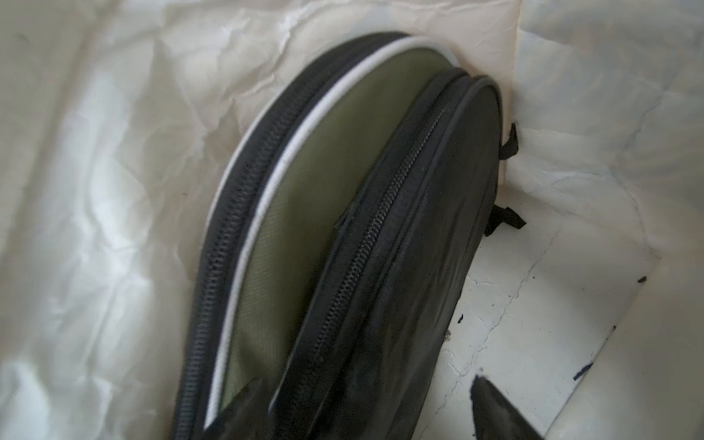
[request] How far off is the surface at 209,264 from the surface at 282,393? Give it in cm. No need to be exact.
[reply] A straight line from the surface at 282,393 to the surface at 209,264 would be 5 centimetres long.
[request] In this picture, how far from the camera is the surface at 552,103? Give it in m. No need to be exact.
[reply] The range from the camera to the surface at 552,103 is 0.16 metres.
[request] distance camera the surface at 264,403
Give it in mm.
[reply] The surface at 264,403 is at a depth of 91 millimetres.
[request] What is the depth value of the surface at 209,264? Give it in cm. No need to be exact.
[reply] The range from the camera to the surface at 209,264 is 9 centimetres.
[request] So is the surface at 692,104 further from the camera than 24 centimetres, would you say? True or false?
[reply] False.
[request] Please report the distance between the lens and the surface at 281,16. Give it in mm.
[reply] The depth of the surface at 281,16 is 94 millimetres.
